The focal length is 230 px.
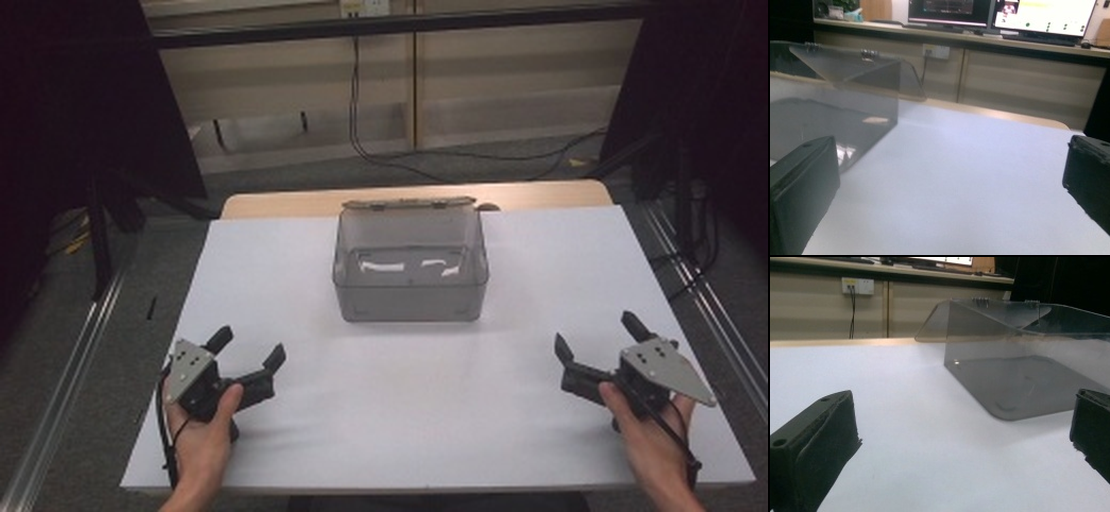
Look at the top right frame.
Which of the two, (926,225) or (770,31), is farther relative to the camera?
(770,31)

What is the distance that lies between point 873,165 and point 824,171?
7.20 inches

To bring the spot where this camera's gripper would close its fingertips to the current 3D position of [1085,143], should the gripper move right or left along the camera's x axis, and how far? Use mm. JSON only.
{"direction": "right", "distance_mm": 45}

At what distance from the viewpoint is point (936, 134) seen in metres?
0.336

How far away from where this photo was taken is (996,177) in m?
0.260

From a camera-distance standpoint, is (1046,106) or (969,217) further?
(1046,106)

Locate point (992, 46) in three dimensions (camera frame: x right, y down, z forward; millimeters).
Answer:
(239, -372, 1064)

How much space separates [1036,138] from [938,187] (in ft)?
0.635

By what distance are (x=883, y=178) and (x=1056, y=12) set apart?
1692 mm

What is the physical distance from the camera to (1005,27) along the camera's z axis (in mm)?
1616

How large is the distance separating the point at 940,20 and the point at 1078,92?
1061 mm

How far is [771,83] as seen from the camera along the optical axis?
20.1 centimetres

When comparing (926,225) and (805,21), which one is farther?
(805,21)

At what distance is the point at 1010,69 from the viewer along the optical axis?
1436mm

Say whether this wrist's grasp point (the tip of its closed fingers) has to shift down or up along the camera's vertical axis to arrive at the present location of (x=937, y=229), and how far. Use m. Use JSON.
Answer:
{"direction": "down", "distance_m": 0.077}

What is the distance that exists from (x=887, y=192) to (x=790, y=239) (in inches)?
6.45

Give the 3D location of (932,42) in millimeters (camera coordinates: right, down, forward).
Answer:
(-34, -403, 1086)

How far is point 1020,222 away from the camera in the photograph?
0.205m

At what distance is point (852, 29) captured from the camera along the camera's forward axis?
1.179 meters

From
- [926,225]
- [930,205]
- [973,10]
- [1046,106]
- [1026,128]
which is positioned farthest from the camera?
[973,10]

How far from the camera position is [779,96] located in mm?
206

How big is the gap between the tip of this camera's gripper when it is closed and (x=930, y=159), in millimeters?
169

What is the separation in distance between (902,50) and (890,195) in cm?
140.9

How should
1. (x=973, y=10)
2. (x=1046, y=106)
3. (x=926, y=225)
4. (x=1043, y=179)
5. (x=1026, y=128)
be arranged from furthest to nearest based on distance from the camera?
(x=973, y=10) > (x=1046, y=106) > (x=1026, y=128) > (x=1043, y=179) > (x=926, y=225)

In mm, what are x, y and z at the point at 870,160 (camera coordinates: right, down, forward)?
(-80, 38, 262)

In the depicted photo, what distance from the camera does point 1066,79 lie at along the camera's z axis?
4.578ft

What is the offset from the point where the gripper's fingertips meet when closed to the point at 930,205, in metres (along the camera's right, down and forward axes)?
(-0.012, 0.065, 0.098)
